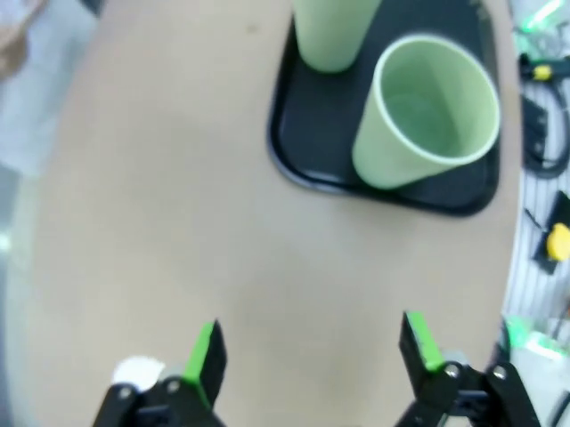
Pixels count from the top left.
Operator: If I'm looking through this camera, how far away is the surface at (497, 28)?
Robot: Around 13.5 inches
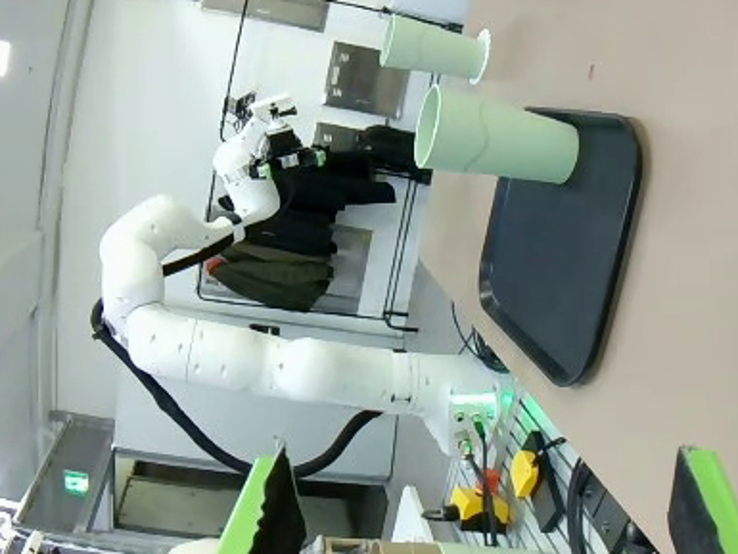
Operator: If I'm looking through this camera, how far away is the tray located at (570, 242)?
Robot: Around 26.8 inches
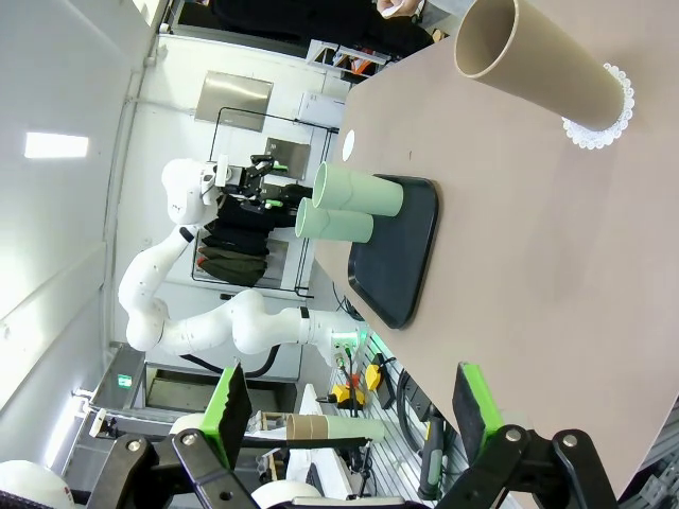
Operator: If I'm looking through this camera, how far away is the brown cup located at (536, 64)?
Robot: Around 9.2 inches
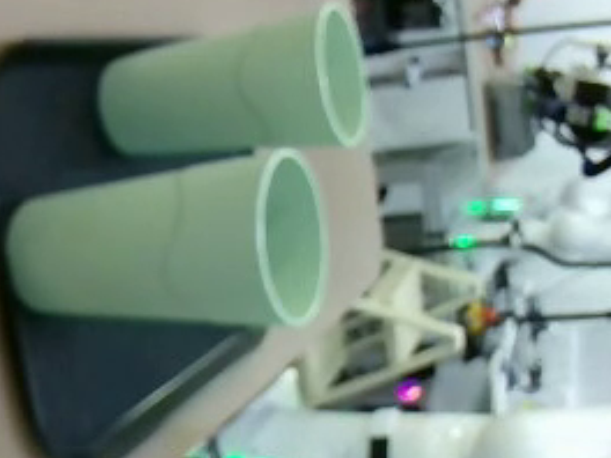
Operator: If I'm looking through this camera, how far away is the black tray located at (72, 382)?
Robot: Around 19.3 inches
